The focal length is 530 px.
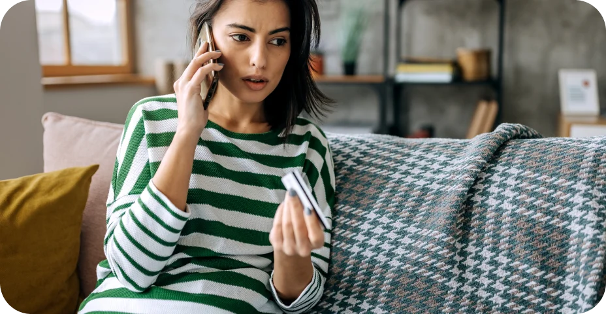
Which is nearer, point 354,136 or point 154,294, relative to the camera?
point 154,294

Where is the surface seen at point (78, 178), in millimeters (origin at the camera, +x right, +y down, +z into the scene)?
(-548, 52, 1286)

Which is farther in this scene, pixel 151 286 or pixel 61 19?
pixel 61 19

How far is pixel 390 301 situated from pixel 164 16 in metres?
3.13

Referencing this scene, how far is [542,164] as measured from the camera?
109 centimetres

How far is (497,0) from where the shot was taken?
311cm

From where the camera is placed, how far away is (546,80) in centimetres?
322

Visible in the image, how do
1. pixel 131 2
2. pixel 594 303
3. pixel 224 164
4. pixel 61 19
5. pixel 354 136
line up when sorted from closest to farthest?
pixel 594 303
pixel 224 164
pixel 354 136
pixel 61 19
pixel 131 2

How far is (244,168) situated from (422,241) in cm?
41

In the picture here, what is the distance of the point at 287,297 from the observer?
1.09 metres

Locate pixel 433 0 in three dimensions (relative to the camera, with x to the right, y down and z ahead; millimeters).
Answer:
(811, -974, 3279)

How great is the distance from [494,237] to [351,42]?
7.79 ft

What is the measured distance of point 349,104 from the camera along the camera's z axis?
3.53m

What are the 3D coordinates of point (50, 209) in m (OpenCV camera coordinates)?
(-0.58, 0.12, 1.21)

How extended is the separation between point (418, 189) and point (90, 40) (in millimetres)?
2773

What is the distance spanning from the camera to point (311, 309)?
45.7 inches

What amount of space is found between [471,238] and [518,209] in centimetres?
11

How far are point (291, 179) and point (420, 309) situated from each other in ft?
1.50

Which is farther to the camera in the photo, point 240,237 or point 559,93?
point 559,93

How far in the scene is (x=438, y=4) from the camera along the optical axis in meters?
3.27

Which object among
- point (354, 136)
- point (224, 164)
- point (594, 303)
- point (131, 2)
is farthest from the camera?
point (131, 2)

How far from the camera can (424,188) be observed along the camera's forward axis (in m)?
1.17

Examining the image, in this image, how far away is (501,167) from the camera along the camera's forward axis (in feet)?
3.70
